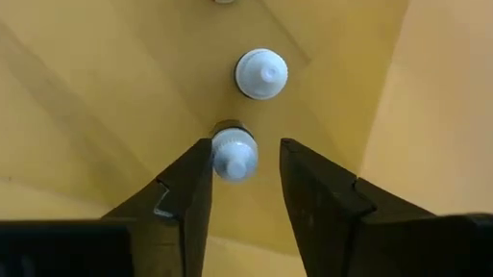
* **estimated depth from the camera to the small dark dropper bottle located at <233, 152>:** 102 mm
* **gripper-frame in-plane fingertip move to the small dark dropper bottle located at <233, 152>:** 7 mm to the left; 5 mm up
